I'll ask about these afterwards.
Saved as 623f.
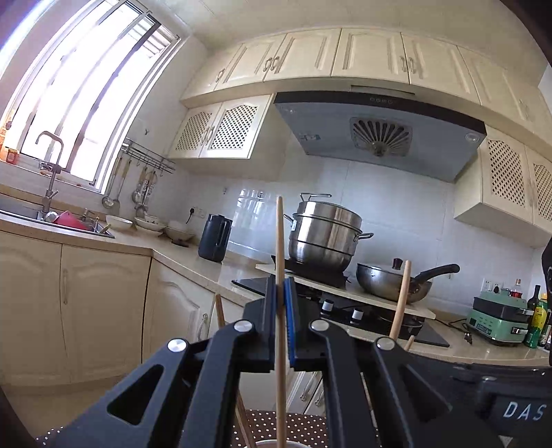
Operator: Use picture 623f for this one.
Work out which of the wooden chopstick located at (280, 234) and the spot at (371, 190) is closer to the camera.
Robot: the wooden chopstick located at (280, 234)
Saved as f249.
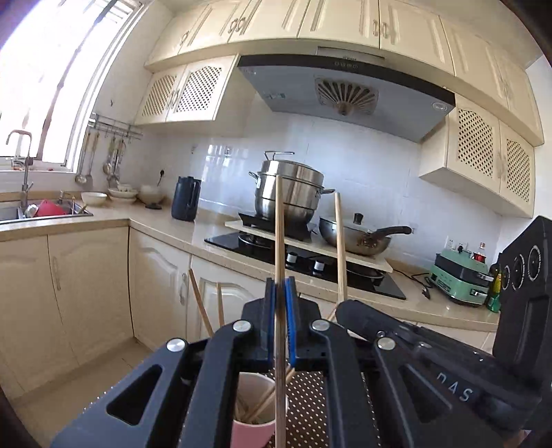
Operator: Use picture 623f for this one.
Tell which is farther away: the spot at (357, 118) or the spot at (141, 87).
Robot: the spot at (141, 87)
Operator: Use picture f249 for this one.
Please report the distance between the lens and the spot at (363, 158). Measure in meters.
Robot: 1.066 m
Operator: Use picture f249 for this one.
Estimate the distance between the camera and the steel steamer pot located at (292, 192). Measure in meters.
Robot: 0.819 m
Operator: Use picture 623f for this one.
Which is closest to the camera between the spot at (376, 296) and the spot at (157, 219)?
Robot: the spot at (376, 296)
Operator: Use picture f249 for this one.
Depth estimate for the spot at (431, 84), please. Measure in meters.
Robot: 0.486 m
